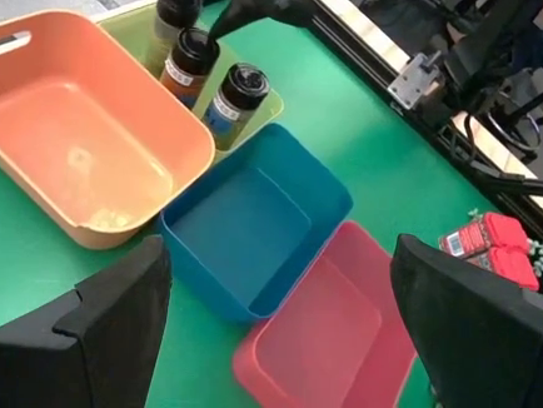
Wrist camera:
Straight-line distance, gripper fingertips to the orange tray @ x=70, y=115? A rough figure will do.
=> 0.37 meters
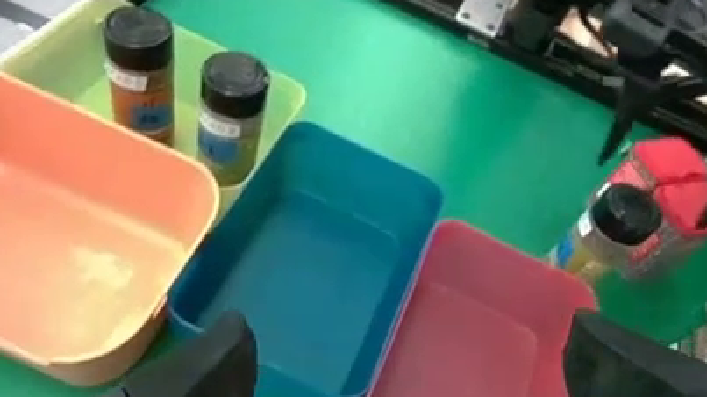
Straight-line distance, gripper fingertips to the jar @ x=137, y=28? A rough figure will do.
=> 0.35 meters
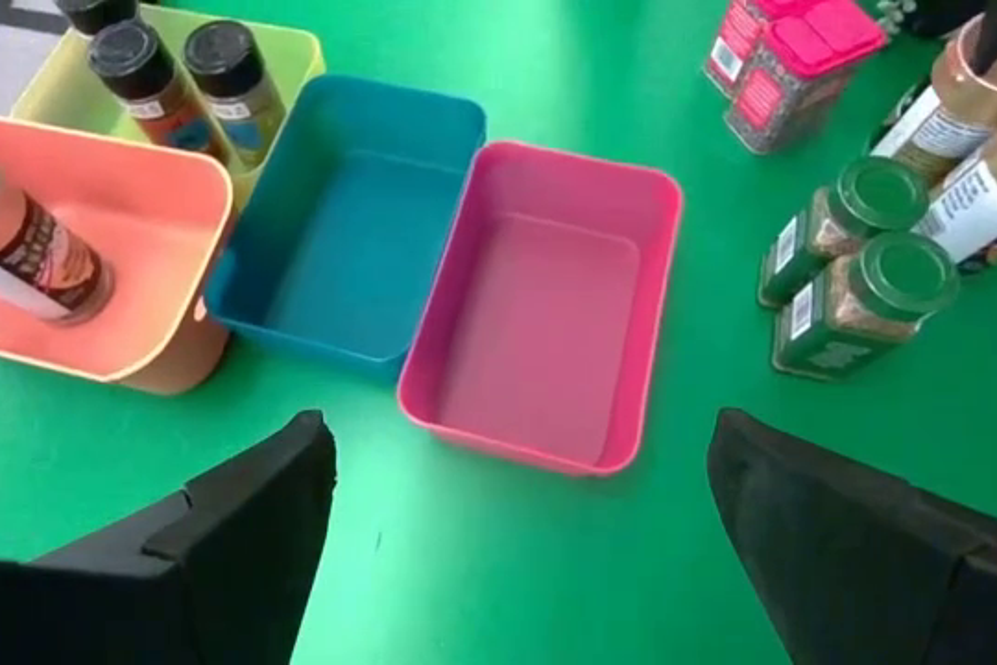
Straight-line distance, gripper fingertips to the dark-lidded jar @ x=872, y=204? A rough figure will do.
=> 0.28 meters
